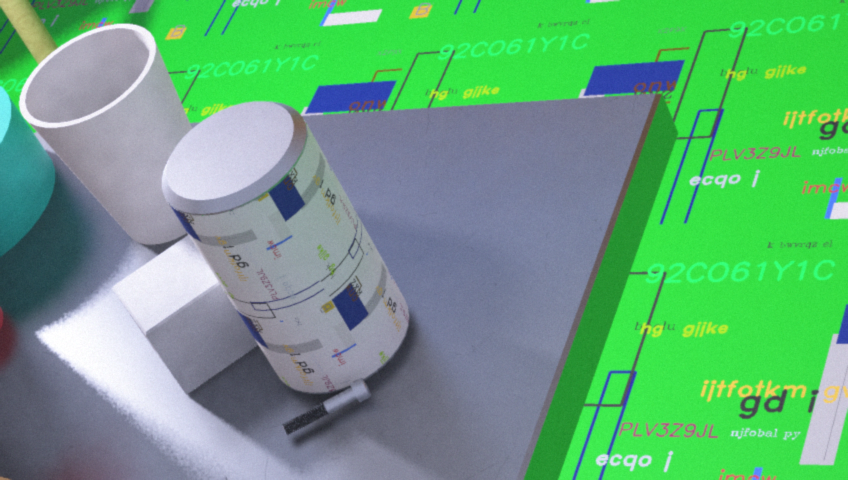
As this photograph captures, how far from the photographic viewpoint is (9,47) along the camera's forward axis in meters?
2.640

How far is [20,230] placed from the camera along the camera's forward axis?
111.4 cm

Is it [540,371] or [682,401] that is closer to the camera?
[540,371]

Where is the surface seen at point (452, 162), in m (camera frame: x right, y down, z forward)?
(0.014, -0.037, 1.026)

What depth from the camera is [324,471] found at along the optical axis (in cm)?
91.1

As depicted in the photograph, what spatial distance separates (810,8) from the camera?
211.1 centimetres

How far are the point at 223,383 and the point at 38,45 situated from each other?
1392mm

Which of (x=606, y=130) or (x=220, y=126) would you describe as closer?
(x=220, y=126)

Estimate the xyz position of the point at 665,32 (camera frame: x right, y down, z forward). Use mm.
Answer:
(244, -210, 2171)

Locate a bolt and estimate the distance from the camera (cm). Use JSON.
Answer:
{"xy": [329, 406], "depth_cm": 92.8}

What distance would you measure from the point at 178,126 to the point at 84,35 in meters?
0.068

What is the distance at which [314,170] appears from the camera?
0.883 metres

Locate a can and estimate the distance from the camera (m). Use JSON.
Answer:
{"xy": [286, 246], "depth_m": 0.882}

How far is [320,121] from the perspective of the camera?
1.090m

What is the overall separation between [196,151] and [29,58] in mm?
1761

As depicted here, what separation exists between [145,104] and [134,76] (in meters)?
0.056

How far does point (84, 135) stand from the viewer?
39.67 inches

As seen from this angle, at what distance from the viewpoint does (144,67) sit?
1057mm
